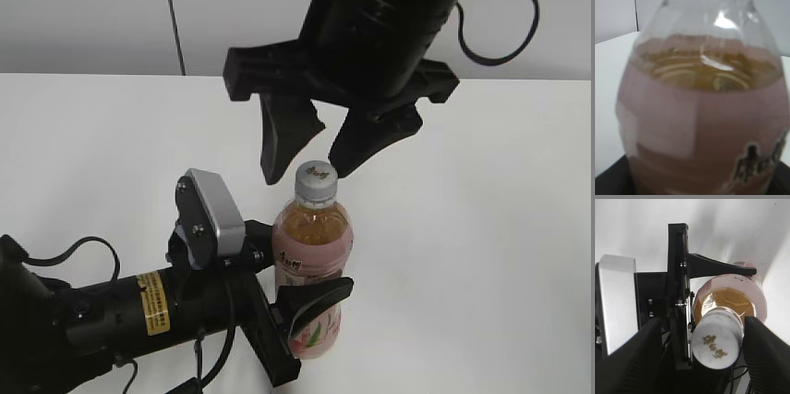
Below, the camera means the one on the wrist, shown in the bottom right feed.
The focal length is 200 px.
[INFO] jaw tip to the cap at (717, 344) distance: 0.5 in.
